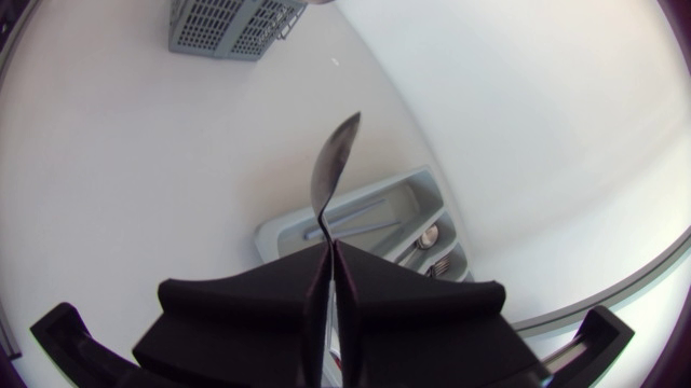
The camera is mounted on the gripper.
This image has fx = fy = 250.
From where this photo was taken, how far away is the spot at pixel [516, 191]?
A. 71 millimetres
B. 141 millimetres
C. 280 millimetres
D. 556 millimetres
D
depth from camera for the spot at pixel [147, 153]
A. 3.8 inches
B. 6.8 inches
B
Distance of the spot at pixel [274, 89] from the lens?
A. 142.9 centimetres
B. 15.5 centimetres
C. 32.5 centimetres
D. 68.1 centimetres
C
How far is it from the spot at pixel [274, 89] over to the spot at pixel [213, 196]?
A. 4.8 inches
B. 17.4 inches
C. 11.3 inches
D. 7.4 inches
D
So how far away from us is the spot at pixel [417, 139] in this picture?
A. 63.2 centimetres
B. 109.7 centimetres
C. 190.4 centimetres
A
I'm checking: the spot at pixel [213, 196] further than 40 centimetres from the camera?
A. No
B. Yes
A
